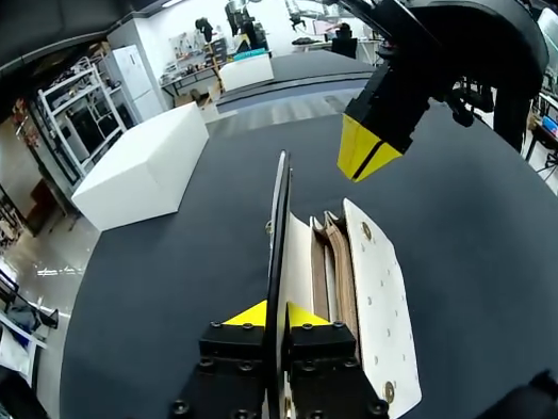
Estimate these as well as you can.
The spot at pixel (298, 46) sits 399 centimetres from the camera.
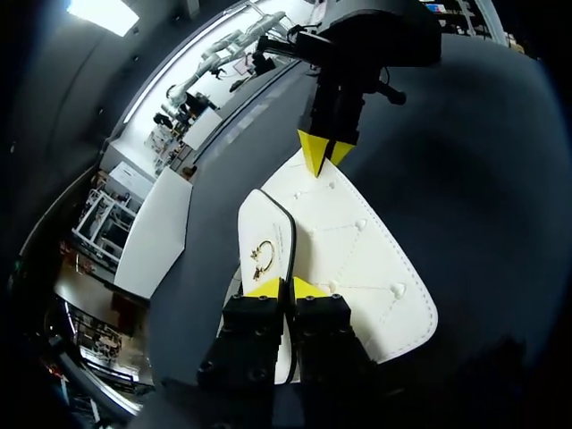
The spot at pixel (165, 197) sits 51 centimetres from the camera.
